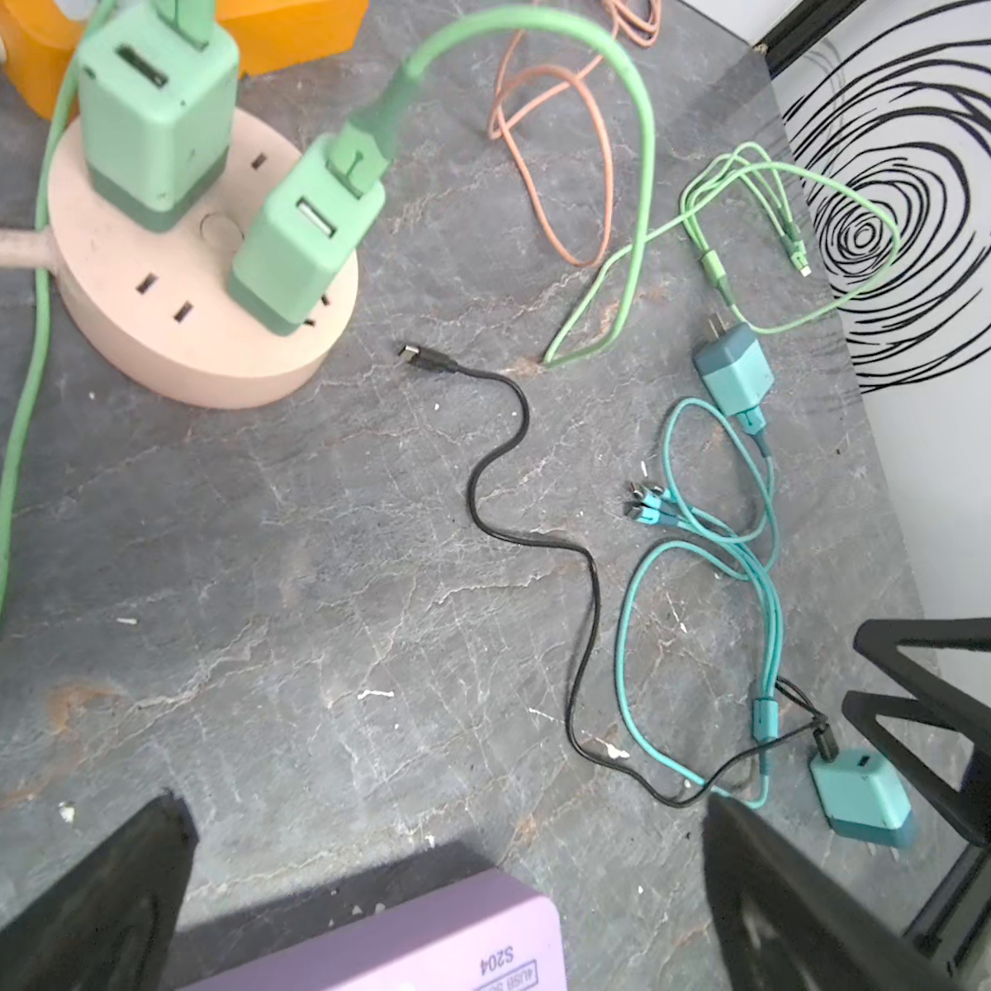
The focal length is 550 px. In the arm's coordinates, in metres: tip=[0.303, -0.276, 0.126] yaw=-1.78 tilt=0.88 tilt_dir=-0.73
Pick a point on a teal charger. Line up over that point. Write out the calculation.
Teal charger: at (862, 793)
Spot straight below the gripper: (262, 745)
Offset right in the image ≈ 0.350 m
Offset up in the image ≈ -0.046 m
Image right, in the arm's axes = (cos(yaw), sin(yaw)) = (cos(-1.78), sin(-1.78)) = (-0.208, -0.978)
Image up, in the arm's axes = (-sin(yaw), cos(yaw)) = (0.978, -0.208)
Move = offset right * image right + offset up * image up = 0.350 * (-0.208, -0.978) + (-0.046) * (0.978, -0.208) = (-0.118, -0.333) m
New position = tip + move = (0.303, -0.276) + (-0.118, -0.333) = (0.185, -0.609) m
Length of the move = sqrt((-0.118)^2 + (-0.333)^2) = 0.353 m
Lined up to begin with (within 0.02 m)? 0.353 >= 0.02, so no
